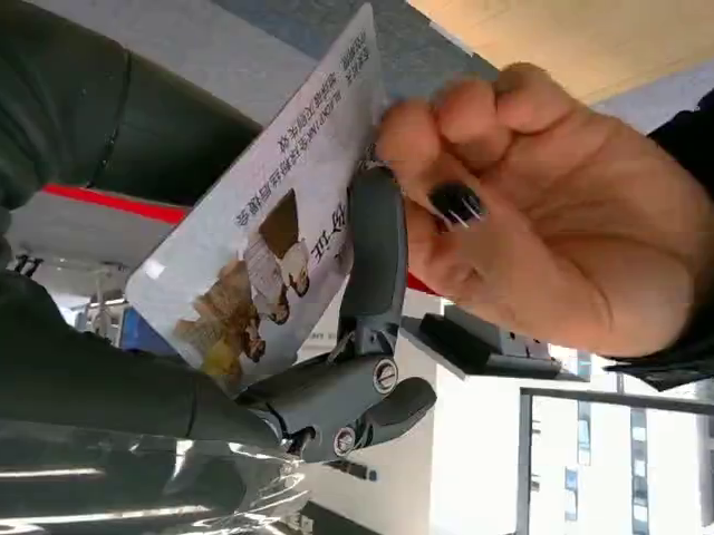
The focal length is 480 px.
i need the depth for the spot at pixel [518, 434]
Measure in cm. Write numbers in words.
Three hundred forty-four centimetres
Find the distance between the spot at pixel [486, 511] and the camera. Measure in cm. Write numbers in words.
Three hundred twelve centimetres
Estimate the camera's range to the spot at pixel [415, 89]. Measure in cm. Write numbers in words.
One hundred seventy-nine centimetres
